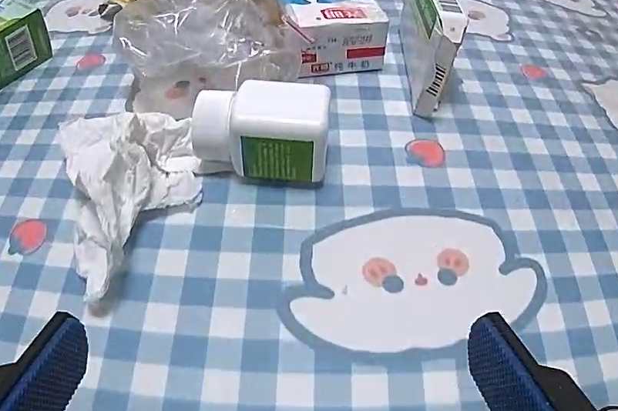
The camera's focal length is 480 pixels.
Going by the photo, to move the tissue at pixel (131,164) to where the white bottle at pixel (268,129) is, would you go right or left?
right
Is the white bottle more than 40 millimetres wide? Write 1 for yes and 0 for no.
1
